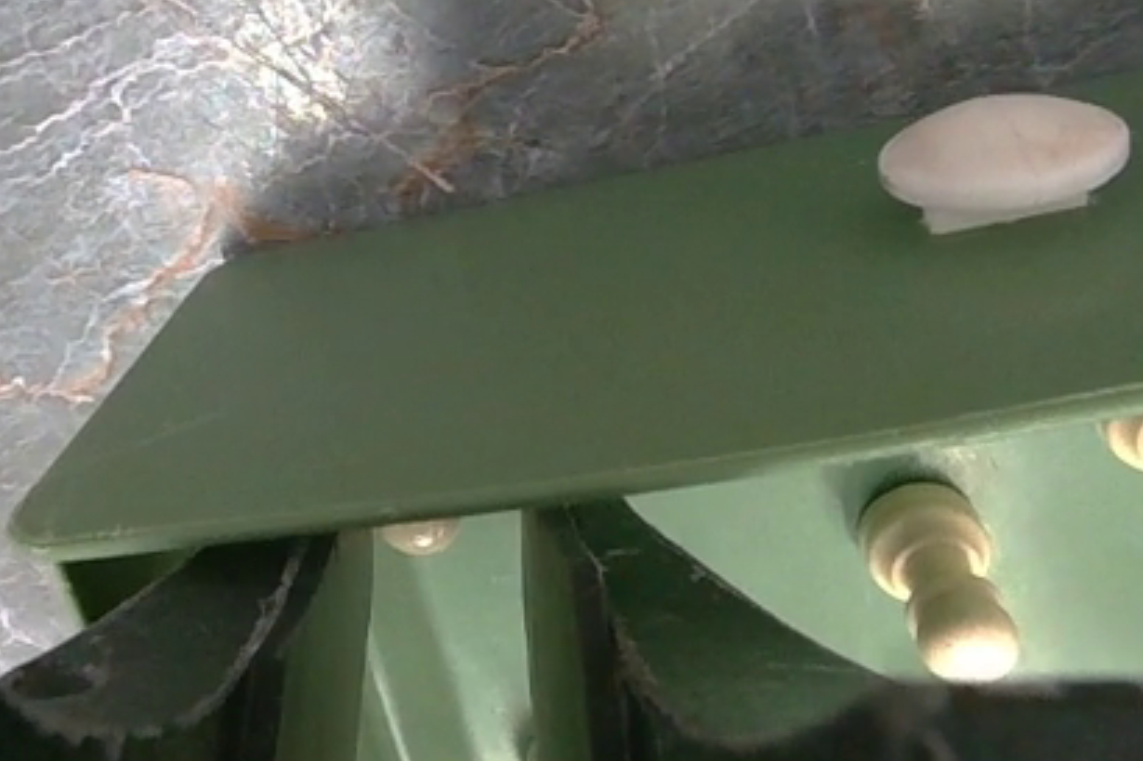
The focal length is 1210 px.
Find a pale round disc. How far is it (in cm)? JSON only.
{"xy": [1007, 160], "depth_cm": 10.9}
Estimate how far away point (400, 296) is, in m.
0.132
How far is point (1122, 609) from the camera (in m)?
0.167
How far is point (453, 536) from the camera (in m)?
0.169
